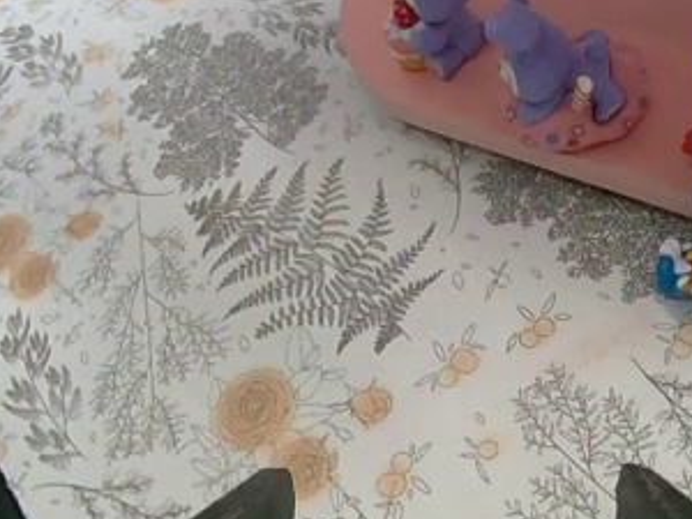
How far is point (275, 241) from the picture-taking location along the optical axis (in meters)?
0.462

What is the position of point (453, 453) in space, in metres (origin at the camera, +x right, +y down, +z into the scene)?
(0.043, 0.078, 0.360)

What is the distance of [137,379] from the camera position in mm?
447

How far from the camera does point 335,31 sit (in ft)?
1.755

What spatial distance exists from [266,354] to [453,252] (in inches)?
3.86

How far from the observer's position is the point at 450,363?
384mm

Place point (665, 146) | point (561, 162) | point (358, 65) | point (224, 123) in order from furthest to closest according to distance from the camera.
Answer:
1. point (224, 123)
2. point (358, 65)
3. point (561, 162)
4. point (665, 146)

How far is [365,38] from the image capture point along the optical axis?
47.4cm

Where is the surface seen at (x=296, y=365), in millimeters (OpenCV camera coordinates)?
(-22, 48, 415)

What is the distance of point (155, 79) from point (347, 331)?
23.8 centimetres

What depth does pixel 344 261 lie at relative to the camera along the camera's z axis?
0.438 m

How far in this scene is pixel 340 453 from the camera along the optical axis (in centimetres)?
38.0

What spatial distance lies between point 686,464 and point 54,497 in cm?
28.4

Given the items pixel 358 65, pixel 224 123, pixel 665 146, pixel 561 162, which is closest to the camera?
pixel 665 146

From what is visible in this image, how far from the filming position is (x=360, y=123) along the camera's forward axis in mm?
485

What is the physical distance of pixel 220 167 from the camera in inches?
20.01

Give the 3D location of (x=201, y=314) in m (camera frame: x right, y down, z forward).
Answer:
(-0.069, 0.028, 0.454)

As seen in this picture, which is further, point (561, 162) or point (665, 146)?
point (561, 162)

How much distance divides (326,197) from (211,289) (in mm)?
73

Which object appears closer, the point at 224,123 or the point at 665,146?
the point at 665,146

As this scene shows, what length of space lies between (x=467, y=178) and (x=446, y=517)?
0.551 feet

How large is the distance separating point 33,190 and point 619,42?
34.6 centimetres
